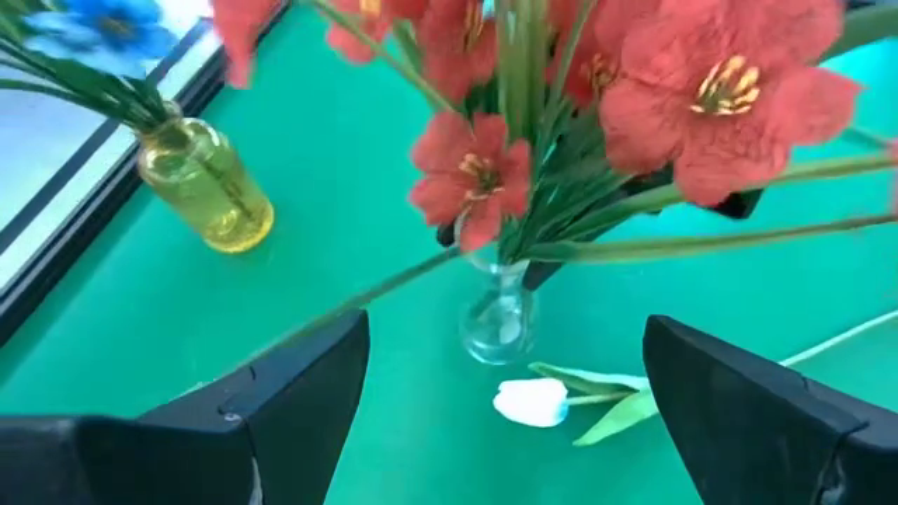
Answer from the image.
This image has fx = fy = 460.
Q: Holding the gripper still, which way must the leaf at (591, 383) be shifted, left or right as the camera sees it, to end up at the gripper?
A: left
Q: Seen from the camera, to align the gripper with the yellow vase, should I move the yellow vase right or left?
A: right
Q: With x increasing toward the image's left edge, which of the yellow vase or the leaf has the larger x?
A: the yellow vase
